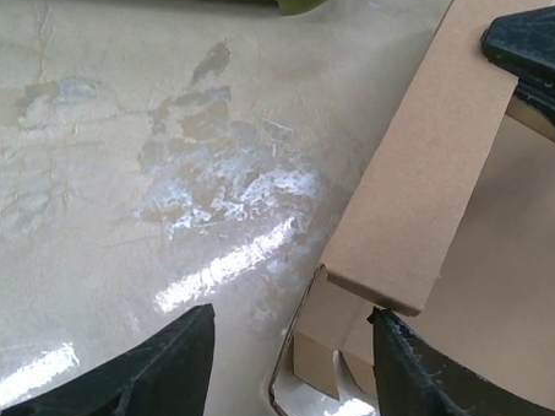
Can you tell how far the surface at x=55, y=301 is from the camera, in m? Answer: 0.235m
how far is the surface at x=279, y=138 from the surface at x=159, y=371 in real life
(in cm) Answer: 19.9cm
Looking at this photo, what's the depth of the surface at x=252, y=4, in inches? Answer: 12.0in
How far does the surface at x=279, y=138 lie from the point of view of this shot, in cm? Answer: 28.0cm
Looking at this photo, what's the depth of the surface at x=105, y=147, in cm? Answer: 26.2cm
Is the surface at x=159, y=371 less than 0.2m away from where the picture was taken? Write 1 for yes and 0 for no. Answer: 1
